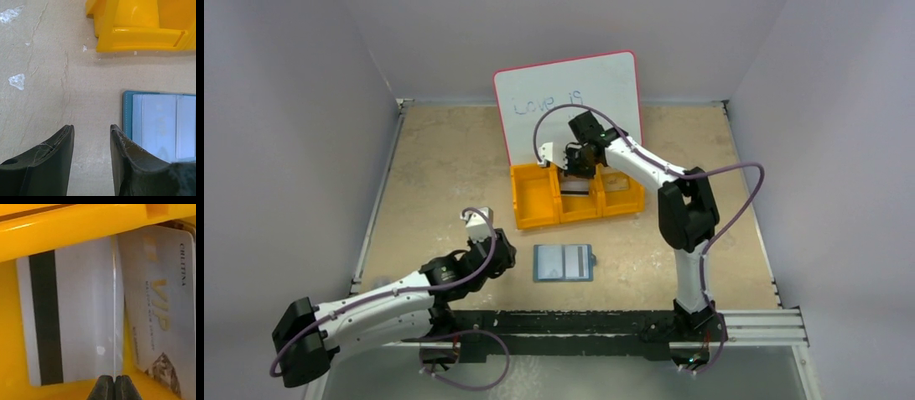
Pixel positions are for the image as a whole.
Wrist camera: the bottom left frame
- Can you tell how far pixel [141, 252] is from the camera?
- Maybe 0.174 meters.
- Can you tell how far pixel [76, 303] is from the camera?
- Maybe 0.198 meters.
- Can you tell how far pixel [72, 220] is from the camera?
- Maybe 0.109 meters.
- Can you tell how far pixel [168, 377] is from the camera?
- Maybe 0.188 meters.
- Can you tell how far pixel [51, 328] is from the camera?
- Maybe 0.201 meters.
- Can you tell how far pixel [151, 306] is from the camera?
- Maybe 0.180 meters.
